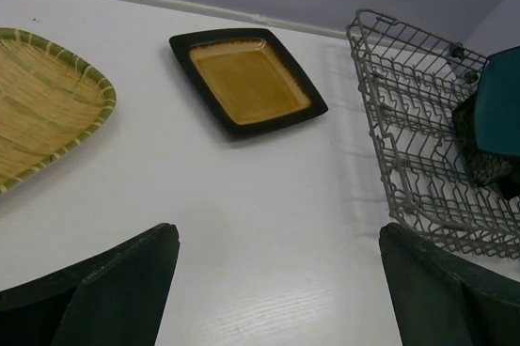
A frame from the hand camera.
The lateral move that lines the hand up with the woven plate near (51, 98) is 26.8 cm to the left.
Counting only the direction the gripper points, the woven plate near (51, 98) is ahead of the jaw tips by 25.8 cm.
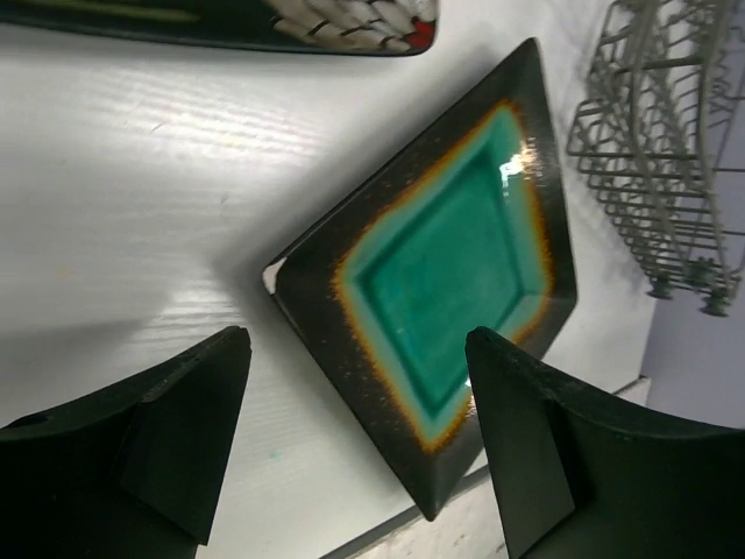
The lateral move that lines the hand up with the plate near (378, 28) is 0.7 cm to the right.
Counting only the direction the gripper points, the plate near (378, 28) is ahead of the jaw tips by 10.8 cm.
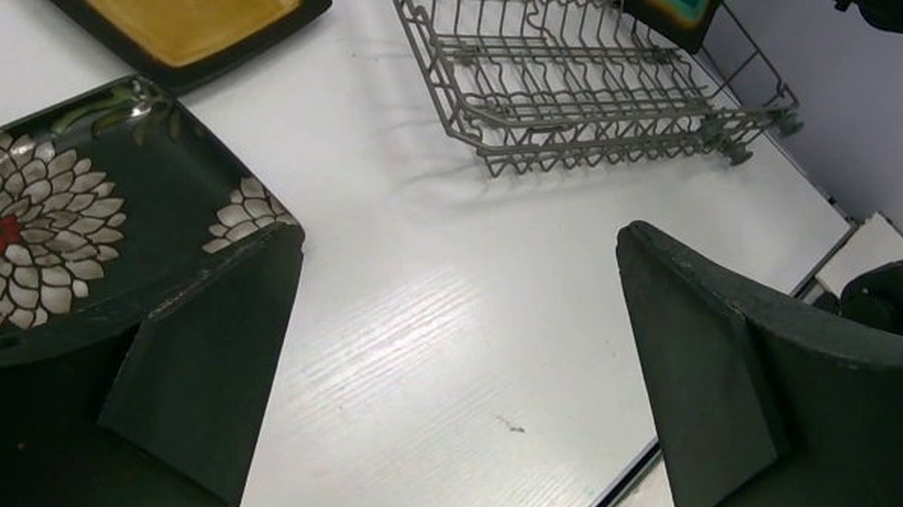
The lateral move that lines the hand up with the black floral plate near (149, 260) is 21.6 cm to the left.
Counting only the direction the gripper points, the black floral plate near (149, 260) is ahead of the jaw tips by 11.8 cm.
